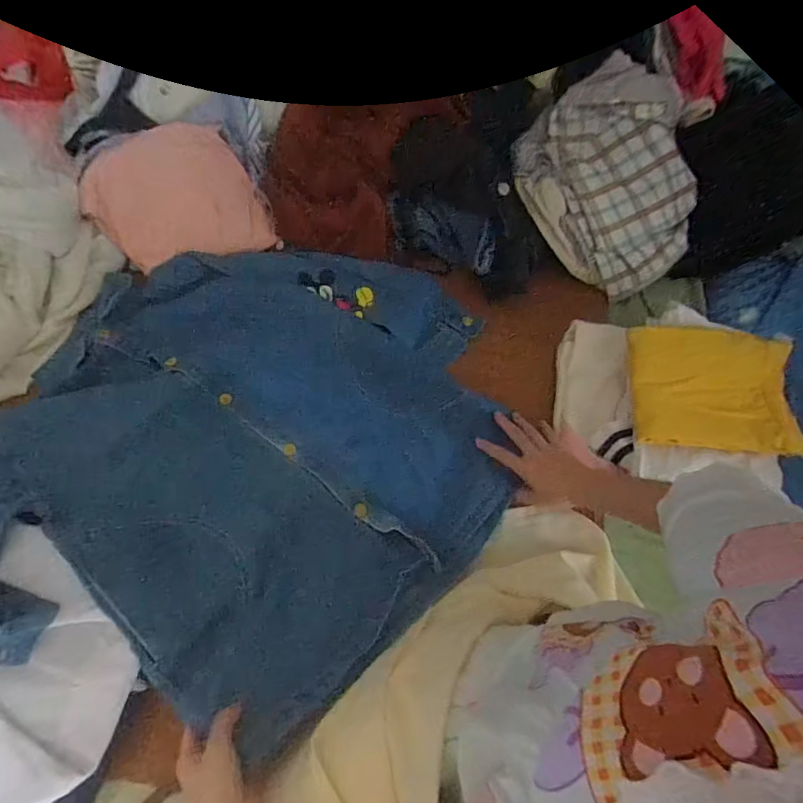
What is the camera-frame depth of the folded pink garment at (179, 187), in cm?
76.7
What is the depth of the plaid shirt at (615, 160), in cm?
71.2
